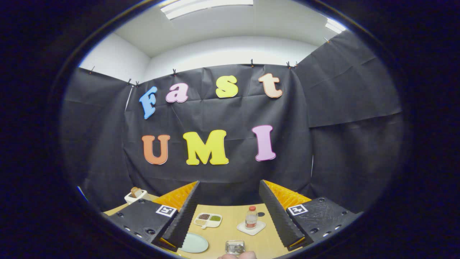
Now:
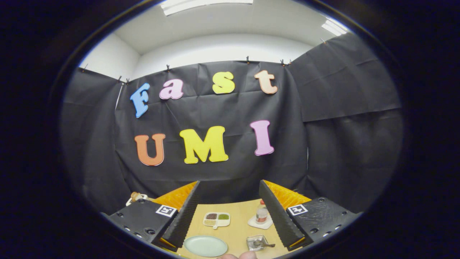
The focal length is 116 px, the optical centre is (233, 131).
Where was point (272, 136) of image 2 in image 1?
[274, 142]
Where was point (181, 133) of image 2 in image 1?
[184, 136]
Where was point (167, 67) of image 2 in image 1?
[173, 71]
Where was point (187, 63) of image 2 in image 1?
[192, 67]
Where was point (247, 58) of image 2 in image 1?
[251, 61]
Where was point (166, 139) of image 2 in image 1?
[170, 140]
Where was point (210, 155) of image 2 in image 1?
[211, 157]
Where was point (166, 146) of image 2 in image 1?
[170, 146]
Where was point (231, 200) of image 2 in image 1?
[229, 203]
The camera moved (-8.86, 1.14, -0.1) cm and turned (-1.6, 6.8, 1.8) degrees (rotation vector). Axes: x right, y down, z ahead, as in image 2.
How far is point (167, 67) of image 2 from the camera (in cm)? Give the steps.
Same point in image 1: (173, 71)
Lens distortion: too large to triangulate
Depth ≈ 82.4 cm
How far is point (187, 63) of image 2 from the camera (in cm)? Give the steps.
Same point in image 1: (192, 67)
Lens distortion: too large to triangulate
Depth ≈ 87.3 cm
